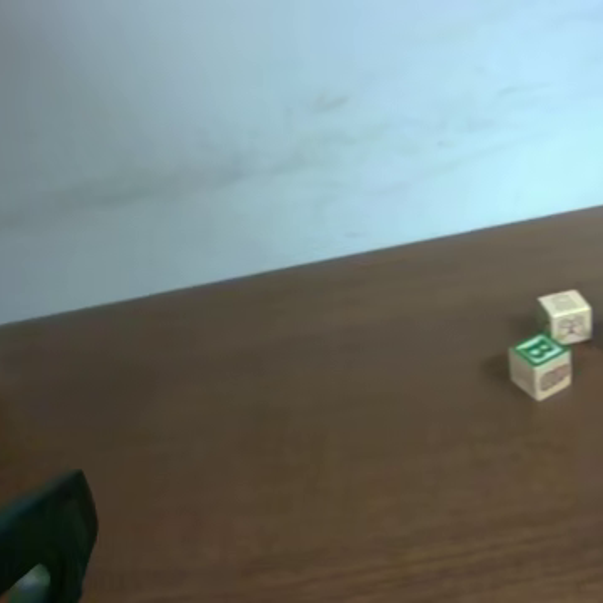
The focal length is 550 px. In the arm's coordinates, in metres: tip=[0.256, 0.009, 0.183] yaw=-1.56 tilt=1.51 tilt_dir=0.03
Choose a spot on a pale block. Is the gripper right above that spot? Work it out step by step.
Pale block: pixel (561, 307)
Where the gripper would land: below the image
Offset right in the image ≈ 0.118 m
Offset up in the image ≈ 0.292 m
Image right, in the arm's axes = (cos(yaw), sin(yaw)) = (cos(-1.56), sin(-1.56)) = (0.011, -1.000)
Image up, in the arm's axes = (-sin(yaw), cos(yaw)) = (1.000, 0.011)
Move = offset right × image right + offset up × image up = 0.118 × (0.011, -1.000) + 0.292 × (1.000, 0.011) = (0.293, -0.115) m
New position = tip + move = (0.256, 0.009) + (0.293, -0.115) = (0.549, -0.106) m
Length of the move = √(0.293² + (-0.115)²) = 0.315 m
Lined up (within 0.02 m)? 0.315 ≥ 0.02, so no
